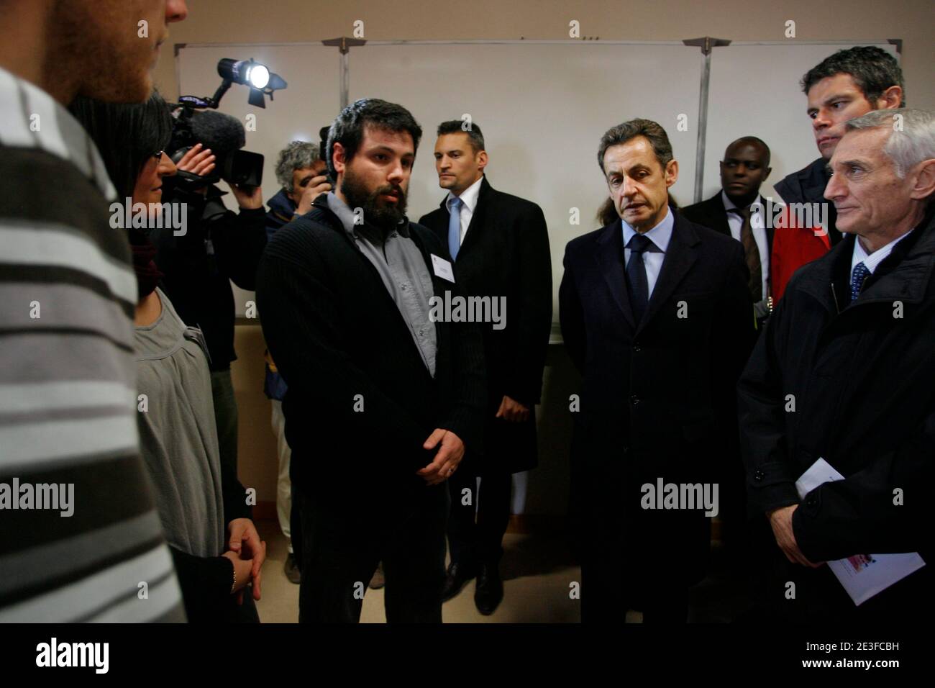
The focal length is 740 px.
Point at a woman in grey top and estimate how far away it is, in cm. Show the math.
Location: (176, 386)
Endpoints: (120, 105), (224, 618)
Span in pixels = √((224 - 120)² + (618 - 105)²) = 523 px
True span ≈ 84.5 cm
Distance = focal length × true span / span in pixels = 740 × 84.5 / 523 = 119.6 cm
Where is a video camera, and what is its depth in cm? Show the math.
Location: (218, 134)
Endpoints: (190, 202), (249, 60)
Span in pixels = √((249 - 190)² + (202 - 60)²) = 154 px
True span ≈ 40.0 cm
Distance = focal length × true span / span in pixels = 740 × 40.0 / 154 = 192.2 cm
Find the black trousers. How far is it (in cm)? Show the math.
Location: (367, 545)
Endpoints: (298, 556), (444, 553)
Span in pixels = √((444 - 298)² + (556 - 553)²) = 146 px
True span ≈ 32.6 cm
Distance = focal length × true span / span in pixels = 740 × 32.6 / 146 = 165.2 cm
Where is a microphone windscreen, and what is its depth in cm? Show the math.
Location: (218, 132)
Endpoints: (192, 119), (244, 143)
Span in pixels = √((244 - 192)² + (143 - 119)²) = 57 px
True span ≈ 15.0 cm
Distance = focal length × true span / span in pixels = 740 × 15.0 / 57 = 194.7 cm
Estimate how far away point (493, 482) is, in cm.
248.8
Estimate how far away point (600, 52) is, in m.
2.743
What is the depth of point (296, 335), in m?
1.560
